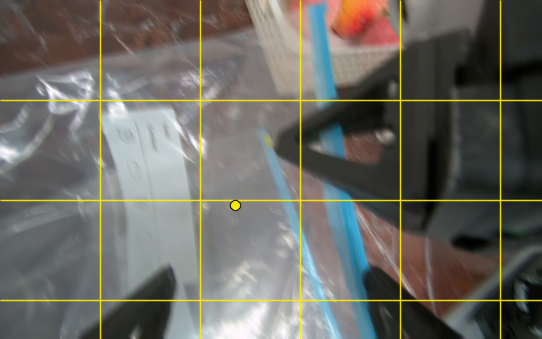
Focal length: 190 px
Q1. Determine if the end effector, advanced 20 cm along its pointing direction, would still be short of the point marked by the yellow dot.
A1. no

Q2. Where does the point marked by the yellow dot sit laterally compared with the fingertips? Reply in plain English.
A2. Estimate: 4.1 cm left.

